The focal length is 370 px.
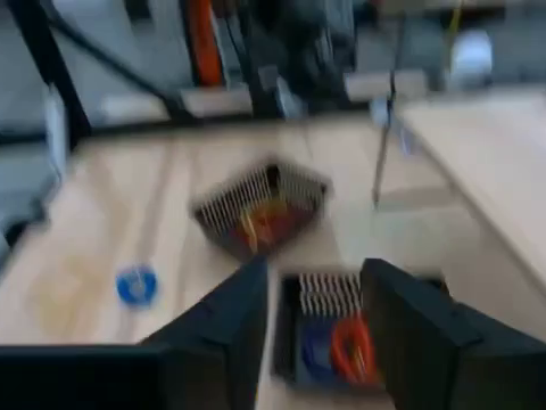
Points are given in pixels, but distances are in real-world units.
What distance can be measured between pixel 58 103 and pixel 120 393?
746mm

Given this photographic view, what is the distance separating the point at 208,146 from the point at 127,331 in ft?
1.267

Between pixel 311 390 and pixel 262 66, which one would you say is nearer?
pixel 311 390

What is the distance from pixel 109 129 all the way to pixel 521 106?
68.3 centimetres

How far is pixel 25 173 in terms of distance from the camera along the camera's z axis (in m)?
0.650

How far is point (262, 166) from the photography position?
51.7cm

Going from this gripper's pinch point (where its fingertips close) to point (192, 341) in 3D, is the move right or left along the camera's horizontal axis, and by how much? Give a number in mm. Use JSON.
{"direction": "left", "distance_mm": 25}

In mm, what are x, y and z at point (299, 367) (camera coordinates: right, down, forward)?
(24, 148, 332)

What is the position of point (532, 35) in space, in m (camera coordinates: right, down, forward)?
(2.006, -1.304, 2.778)

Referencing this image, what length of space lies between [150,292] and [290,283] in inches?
6.59

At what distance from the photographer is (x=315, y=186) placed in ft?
1.594

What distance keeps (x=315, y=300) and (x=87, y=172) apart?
480 mm

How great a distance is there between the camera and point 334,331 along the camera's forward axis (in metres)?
0.344

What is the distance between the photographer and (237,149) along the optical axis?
66.7 centimetres

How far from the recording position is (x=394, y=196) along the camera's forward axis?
0.525m

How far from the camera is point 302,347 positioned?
13.62 inches

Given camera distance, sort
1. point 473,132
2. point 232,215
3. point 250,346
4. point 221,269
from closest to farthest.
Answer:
point 250,346 < point 473,132 < point 221,269 < point 232,215

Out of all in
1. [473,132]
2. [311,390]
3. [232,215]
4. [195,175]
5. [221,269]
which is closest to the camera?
[311,390]

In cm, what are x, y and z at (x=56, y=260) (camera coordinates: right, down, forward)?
(-28.1, 7.2, 47.5)

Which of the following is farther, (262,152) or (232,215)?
(262,152)

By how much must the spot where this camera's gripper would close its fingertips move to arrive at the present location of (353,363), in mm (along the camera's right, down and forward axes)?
(58, 119, 208)

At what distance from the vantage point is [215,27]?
247.8 centimetres

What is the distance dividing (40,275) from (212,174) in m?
0.278

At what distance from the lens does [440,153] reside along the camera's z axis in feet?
1.102

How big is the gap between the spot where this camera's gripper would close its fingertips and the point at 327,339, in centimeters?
26.4

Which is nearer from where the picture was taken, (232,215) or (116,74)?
(232,215)

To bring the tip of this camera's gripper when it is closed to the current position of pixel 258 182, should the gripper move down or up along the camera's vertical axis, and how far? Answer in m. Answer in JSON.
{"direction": "up", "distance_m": 0.050}
